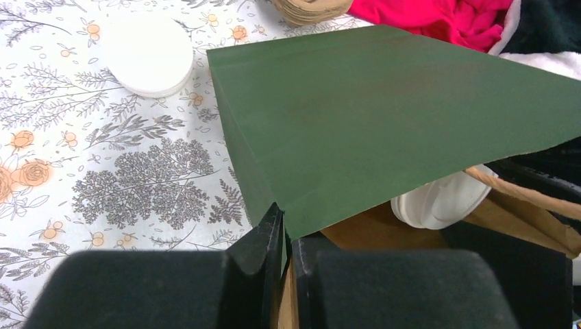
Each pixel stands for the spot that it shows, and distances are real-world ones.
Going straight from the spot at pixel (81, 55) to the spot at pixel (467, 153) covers 404 millimeters.
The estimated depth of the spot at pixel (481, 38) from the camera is 398 millimeters.
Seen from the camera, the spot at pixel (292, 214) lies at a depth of 119 millimeters.
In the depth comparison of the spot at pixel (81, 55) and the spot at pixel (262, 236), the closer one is the spot at pixel (262, 236).
